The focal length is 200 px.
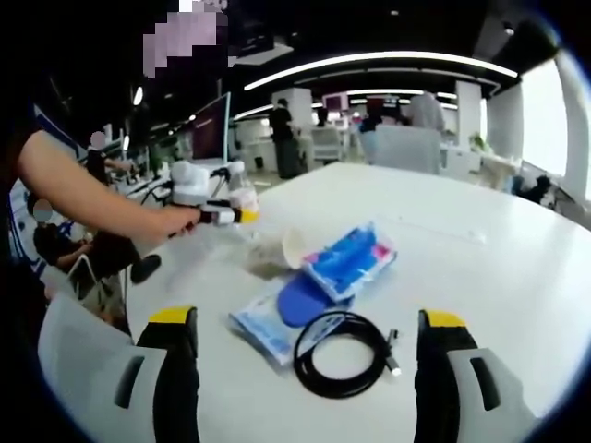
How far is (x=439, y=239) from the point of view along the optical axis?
14.22 inches

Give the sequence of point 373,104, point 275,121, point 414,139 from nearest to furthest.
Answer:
point 414,139 < point 373,104 < point 275,121

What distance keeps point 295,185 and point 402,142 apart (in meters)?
0.813

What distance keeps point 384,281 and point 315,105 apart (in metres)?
6.257

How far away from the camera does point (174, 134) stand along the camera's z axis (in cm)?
433.7

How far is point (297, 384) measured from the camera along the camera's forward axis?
162 millimetres

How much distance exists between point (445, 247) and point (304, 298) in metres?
0.310

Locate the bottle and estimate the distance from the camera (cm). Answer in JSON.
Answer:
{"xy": [243, 197], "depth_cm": 38.9}

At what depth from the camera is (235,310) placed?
0.263 m

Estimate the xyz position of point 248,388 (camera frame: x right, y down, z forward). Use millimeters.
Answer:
(-62, 184, 156)

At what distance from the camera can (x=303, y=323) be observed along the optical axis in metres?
0.225

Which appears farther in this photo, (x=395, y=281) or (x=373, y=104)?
(x=373, y=104)

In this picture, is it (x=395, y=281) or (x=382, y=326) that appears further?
(x=395, y=281)

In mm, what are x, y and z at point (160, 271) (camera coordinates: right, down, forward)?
(-330, 108, 350)

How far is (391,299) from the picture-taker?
25.3 cm

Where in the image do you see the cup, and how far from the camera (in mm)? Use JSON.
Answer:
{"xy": [292, 247], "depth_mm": 304}

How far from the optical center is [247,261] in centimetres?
37.1

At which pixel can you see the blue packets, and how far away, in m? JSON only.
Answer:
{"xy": [349, 260], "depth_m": 0.290}

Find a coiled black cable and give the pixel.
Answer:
[342,353]

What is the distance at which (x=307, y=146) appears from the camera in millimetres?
3545

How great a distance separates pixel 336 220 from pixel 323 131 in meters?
2.730
